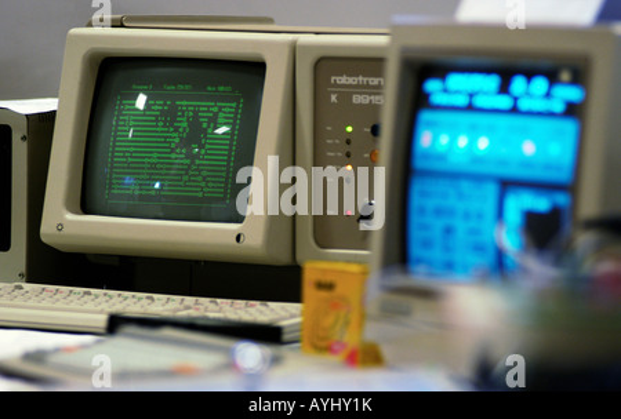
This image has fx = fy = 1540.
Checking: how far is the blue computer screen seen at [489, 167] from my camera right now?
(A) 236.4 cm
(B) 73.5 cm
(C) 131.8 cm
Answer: C
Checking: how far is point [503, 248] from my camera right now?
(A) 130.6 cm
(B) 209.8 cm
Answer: A
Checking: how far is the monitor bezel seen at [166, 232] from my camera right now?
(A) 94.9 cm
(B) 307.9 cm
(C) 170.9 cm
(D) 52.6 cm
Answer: C
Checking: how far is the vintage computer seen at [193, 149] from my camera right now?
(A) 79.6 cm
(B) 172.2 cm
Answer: B
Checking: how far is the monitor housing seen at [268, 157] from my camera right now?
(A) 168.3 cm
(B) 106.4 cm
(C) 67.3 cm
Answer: A
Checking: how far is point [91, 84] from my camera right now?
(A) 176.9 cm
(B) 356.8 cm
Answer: A
